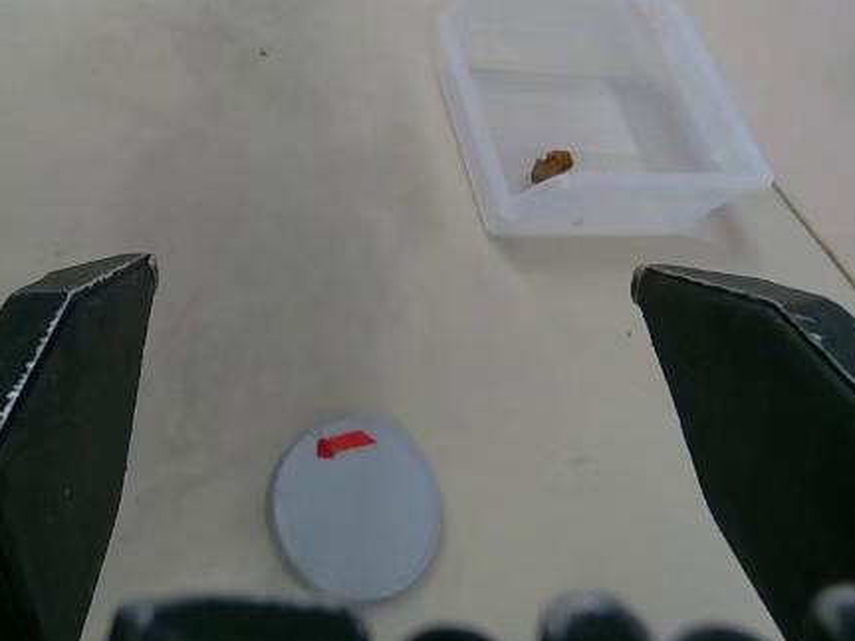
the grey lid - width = 4.8 cm
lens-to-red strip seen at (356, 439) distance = 22.9 cm
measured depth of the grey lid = 21.8 cm
